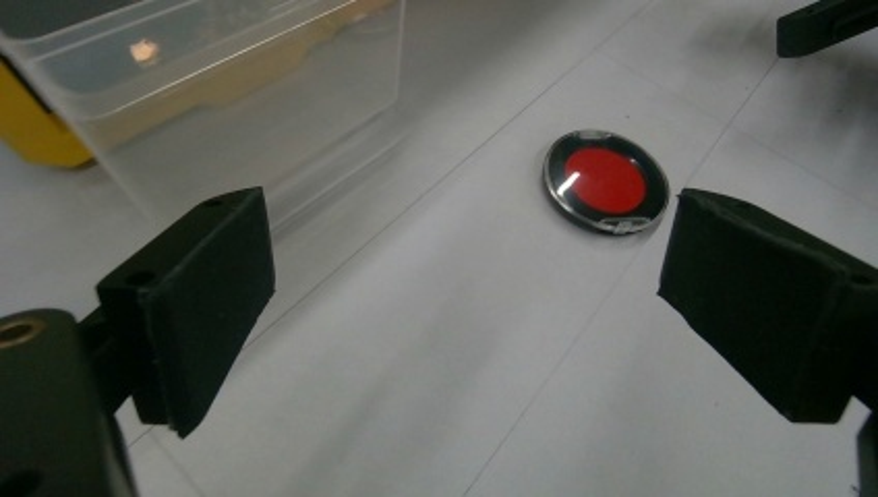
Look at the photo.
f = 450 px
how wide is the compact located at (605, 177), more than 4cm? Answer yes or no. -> Yes.
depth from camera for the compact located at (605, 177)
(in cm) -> Approx. 22.0cm.
